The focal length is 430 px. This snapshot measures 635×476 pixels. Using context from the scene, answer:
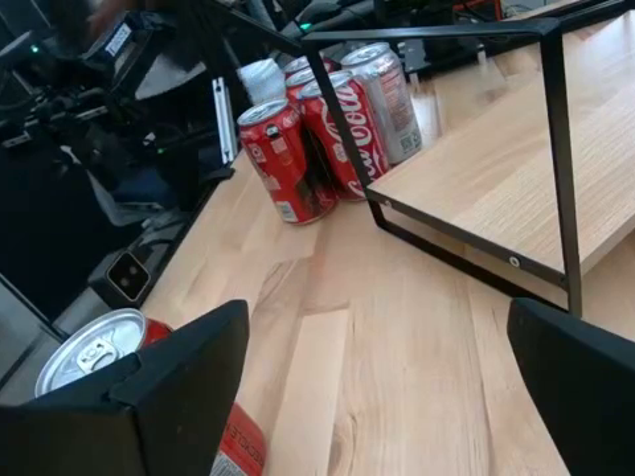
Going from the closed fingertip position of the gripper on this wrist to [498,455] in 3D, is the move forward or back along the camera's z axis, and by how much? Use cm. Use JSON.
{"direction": "forward", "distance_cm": 10.7}

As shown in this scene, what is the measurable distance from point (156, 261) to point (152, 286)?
4.2 centimetres

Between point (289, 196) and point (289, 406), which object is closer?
point (289, 406)

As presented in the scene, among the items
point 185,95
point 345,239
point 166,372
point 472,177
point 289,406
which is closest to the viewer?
point 166,372

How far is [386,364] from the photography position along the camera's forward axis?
28.8cm

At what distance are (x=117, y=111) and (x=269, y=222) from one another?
469mm

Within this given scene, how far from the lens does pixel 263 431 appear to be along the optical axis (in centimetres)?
28.5

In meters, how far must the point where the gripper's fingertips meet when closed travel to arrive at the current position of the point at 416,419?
0.171

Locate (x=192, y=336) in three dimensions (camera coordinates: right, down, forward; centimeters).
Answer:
(-2.4, 1.9, 8.4)

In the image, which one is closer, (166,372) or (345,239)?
(166,372)

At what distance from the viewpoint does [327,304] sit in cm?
35.8

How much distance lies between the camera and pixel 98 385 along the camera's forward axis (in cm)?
6.5

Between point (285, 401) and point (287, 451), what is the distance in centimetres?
3.8

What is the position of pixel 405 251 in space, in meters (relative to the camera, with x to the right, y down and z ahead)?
(0.077, 0.012, 0.371)

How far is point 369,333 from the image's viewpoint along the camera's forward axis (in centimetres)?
31.5

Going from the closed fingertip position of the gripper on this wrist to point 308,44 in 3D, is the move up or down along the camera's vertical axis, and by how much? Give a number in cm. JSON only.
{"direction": "up", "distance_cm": 14.9}

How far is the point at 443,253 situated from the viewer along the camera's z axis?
0.344m

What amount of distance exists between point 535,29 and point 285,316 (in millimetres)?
279

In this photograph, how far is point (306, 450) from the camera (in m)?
0.262

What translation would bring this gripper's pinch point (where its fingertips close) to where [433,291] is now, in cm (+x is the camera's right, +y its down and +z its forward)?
(7.1, 2.1, 21.4)

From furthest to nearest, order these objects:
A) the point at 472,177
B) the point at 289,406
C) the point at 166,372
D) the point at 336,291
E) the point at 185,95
the point at 185,95
the point at 336,291
the point at 472,177
the point at 289,406
the point at 166,372

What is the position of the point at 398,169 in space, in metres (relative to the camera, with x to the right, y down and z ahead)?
(0.076, -0.063, 0.397)

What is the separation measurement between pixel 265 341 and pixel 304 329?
0.116ft

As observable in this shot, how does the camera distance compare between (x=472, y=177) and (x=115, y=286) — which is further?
(x=115, y=286)

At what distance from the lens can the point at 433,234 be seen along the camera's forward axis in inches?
14.29

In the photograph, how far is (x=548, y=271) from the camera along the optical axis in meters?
0.241

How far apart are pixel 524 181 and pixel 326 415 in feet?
0.717
